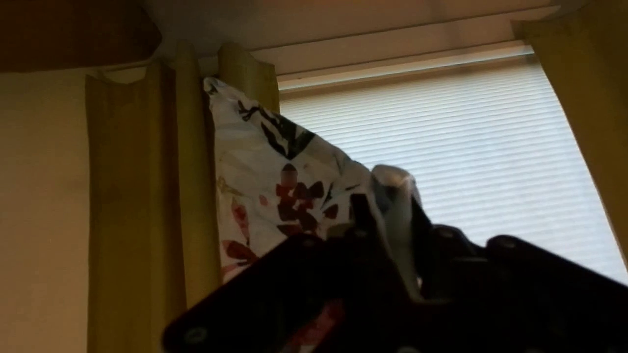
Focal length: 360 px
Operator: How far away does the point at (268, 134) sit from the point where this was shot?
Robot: ~26.7 centimetres
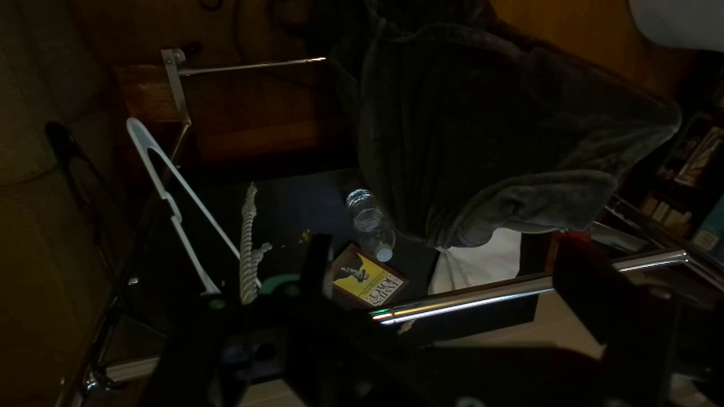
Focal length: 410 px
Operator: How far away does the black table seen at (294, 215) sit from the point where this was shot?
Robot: ~83.2 centimetres
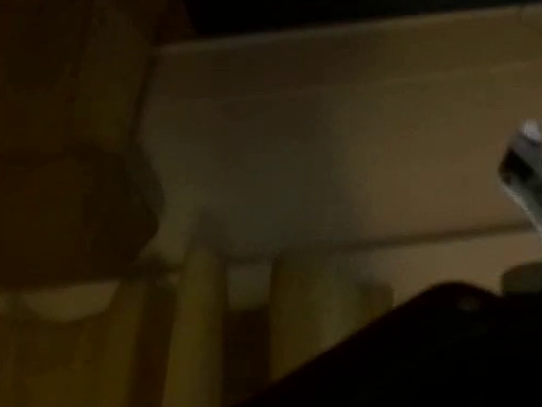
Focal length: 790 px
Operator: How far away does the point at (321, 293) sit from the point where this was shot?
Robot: ~107.6 centimetres
